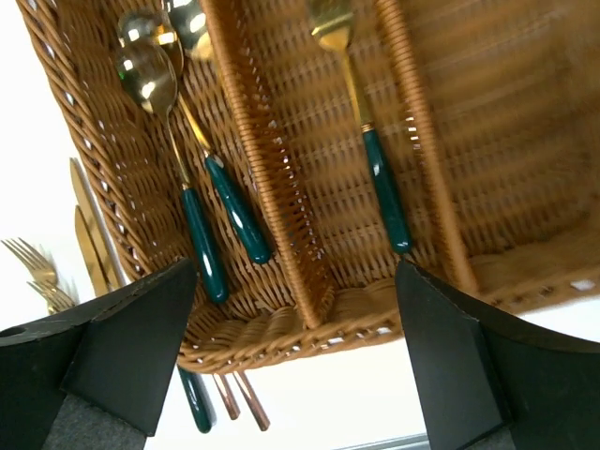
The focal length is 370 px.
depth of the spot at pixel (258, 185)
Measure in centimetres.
19.7 cm

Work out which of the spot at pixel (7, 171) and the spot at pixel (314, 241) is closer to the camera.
the spot at pixel (314, 241)

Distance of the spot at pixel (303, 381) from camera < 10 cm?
nope

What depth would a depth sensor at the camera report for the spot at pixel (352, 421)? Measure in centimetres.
28.9 cm

